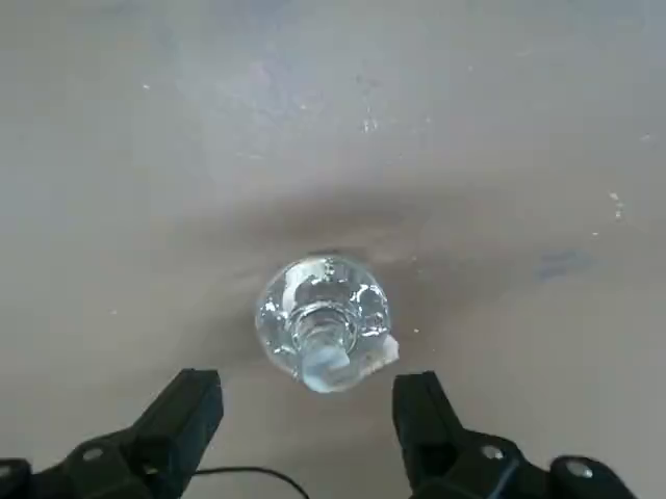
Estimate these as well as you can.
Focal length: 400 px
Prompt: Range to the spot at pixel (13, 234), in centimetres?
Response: 25.8

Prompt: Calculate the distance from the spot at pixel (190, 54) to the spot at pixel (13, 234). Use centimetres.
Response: 16.3

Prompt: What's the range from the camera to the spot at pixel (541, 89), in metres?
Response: 0.252

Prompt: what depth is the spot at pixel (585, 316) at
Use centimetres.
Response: 29.0

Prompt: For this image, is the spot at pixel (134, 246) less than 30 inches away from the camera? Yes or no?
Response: yes

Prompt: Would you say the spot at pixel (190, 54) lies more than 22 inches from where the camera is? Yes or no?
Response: no

